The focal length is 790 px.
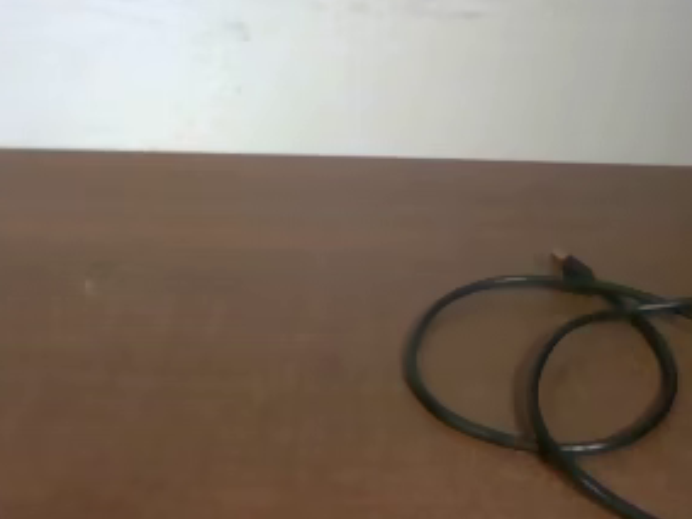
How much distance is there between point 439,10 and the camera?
1.868ft

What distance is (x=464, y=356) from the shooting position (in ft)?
1.33

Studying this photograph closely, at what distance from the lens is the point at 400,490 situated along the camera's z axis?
1.071ft

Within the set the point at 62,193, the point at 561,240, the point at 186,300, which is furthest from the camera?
the point at 62,193

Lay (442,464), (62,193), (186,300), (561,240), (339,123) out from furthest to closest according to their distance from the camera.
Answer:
1. (339,123)
2. (62,193)
3. (561,240)
4. (186,300)
5. (442,464)

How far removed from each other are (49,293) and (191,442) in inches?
6.10

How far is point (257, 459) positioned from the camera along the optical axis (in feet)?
1.12

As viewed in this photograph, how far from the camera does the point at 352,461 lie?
341mm

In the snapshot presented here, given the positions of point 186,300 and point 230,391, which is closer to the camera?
point 230,391

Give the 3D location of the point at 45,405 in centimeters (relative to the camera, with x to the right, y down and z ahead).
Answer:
(-13.9, 6.8, 37.3)

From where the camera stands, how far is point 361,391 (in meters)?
0.38

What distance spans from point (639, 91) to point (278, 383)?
1.245 feet

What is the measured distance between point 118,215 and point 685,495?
0.39m

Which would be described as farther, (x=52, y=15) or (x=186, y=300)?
(x=52, y=15)

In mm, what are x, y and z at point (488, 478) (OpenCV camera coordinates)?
(61, 93, 332)

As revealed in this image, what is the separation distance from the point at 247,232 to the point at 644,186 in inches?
11.83

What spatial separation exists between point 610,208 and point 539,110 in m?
0.10

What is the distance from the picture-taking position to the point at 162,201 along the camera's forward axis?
55.8cm

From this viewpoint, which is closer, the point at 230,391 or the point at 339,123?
the point at 230,391

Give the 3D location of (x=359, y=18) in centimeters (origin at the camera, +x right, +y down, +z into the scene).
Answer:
(1.0, -17.5, 57.4)

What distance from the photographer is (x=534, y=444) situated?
13.63 inches

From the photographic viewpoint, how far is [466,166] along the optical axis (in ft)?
2.02

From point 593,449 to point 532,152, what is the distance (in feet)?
1.08
